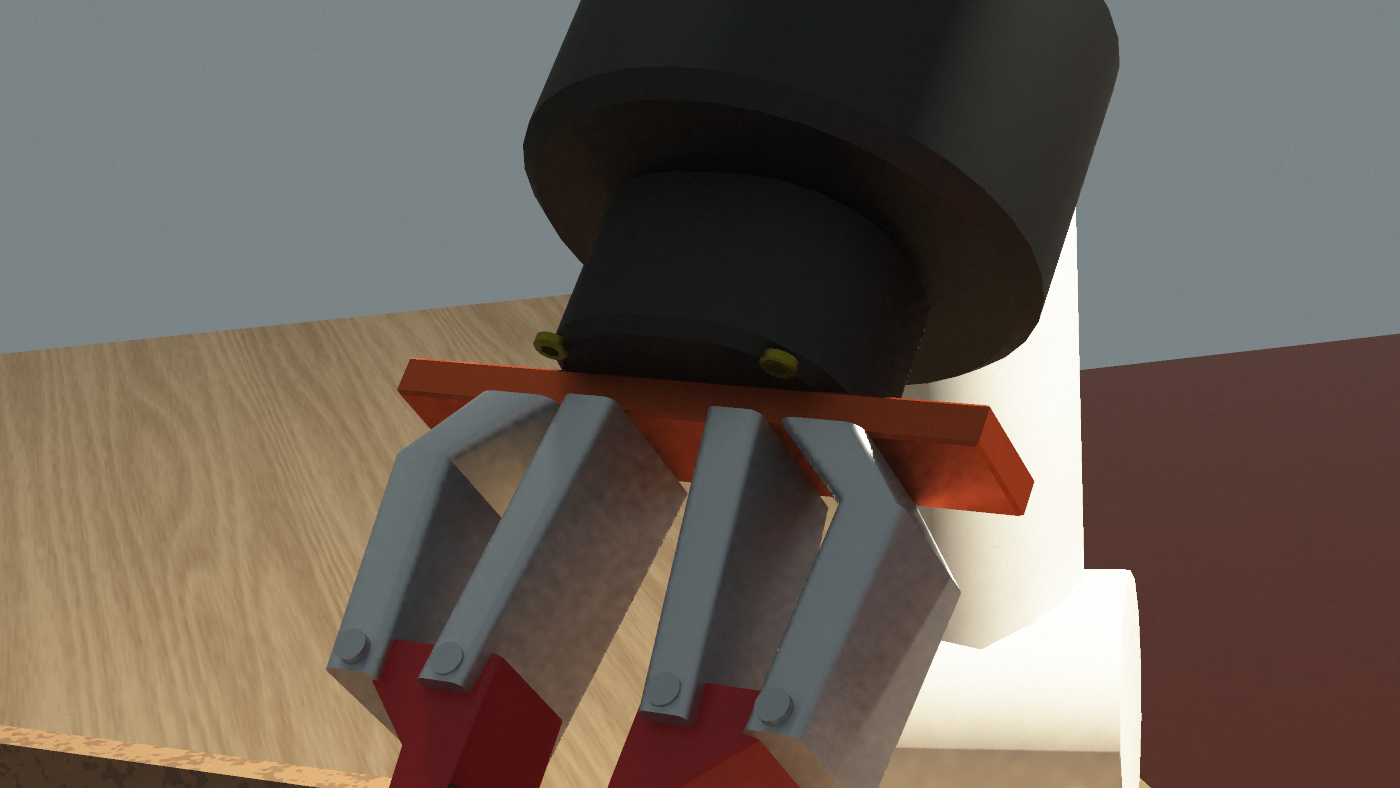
**Question:** depth from camera for point x=1104, y=783
Report lengths in meters. Return JSON.
**Answer:** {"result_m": 0.77}

**Question:** what is distance of point x=529, y=759 to the camera
Report lengths in meters. Return JSON.
**Answer:** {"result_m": 0.38}

**Question:** Point x=1153, y=772 closer than point x=1394, y=425? Return JSON.
**Answer:** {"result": true}

**Question:** Work out how far point x=529, y=759 is from point x=1394, y=425. Report lengths in meters. Return JSON.
**Answer:** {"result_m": 4.75}

**Question:** Camera distance of point x=1390, y=627? Report lengths in meters. Return JSON.
**Answer:** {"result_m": 3.98}

**Question:** How distant is point x=1153, y=772 from point x=1104, y=783? Report lengths in meters. Return JSON.
**Answer:** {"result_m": 2.80}

**Question:** What's the difference between how far point x=363, y=371 is and how far point x=919, y=777 is from the camera? Report lengths in meters. Return JSON.
**Answer:** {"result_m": 1.10}

